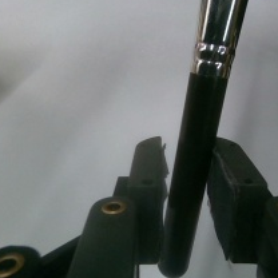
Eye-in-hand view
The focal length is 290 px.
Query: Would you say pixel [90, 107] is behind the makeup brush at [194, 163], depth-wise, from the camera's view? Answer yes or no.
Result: yes
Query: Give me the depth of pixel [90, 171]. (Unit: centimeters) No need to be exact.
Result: around 20 centimeters
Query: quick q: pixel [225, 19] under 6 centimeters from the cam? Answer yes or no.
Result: no
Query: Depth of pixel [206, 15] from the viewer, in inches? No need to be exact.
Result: around 3 inches
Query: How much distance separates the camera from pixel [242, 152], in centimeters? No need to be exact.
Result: around 9 centimeters
